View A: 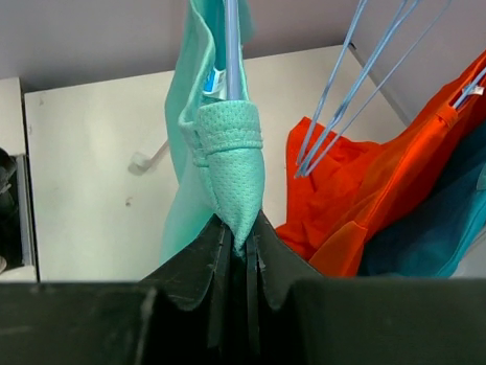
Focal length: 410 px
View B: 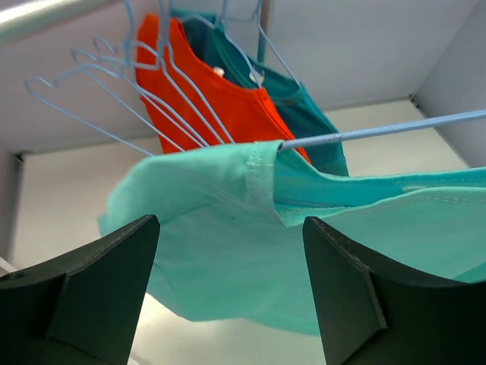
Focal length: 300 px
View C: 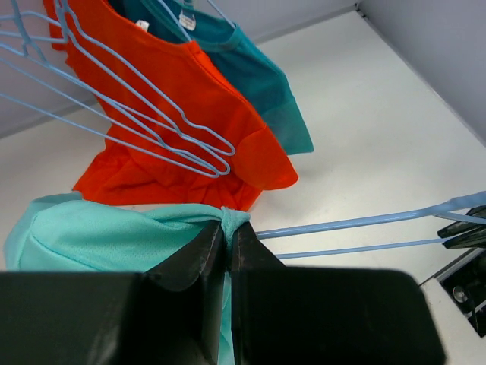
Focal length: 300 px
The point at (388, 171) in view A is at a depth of 0.410m.
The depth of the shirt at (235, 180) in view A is 0.113m.
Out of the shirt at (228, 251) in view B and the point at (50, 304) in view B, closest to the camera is the point at (50, 304) in view B.
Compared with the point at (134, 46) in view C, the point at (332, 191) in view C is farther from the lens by 0.240m.
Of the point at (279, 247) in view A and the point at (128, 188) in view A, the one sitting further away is the point at (128, 188) in view A.
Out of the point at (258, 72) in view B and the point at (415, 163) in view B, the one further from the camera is the point at (415, 163) in view B.
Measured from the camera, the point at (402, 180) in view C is 0.681m away.
